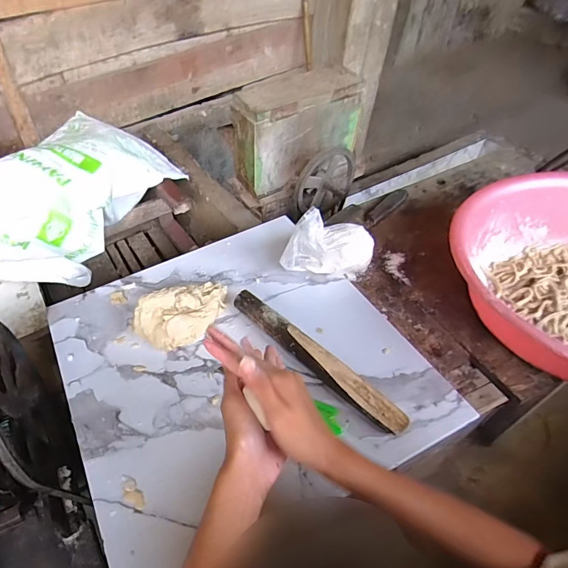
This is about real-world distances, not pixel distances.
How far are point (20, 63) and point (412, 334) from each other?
1443 millimetres

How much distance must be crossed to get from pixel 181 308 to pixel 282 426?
330 mm

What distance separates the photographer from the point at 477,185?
0.94m

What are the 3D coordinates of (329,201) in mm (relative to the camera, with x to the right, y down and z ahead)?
(120, -235, 1198)

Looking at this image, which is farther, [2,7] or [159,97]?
[159,97]

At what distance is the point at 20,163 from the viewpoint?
3.180 feet

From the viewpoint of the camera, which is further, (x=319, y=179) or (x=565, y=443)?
(x=565, y=443)

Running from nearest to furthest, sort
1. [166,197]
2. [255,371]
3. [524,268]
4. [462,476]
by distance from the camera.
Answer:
1. [255,371]
2. [524,268]
3. [166,197]
4. [462,476]

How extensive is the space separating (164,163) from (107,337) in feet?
2.49

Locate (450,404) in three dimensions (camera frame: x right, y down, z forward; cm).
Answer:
(22.0, 16.6, 56.1)

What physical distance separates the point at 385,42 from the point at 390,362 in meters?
1.70

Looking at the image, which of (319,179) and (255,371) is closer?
(255,371)

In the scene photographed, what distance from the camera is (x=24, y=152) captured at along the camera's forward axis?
1.00 meters

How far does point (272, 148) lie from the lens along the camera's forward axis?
3.537ft

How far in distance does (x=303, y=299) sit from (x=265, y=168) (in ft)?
1.81

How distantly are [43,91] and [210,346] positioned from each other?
4.686 feet

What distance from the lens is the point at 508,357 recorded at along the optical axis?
2.021ft

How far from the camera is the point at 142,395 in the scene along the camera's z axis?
546mm

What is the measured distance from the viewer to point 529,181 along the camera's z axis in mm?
747

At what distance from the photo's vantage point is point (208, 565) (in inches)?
11.19

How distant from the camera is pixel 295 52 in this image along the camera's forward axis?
191.1cm

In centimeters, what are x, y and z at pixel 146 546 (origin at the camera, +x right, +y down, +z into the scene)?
(-16.1, 30.6, 41.8)

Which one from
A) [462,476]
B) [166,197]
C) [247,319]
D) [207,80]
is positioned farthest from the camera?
[207,80]
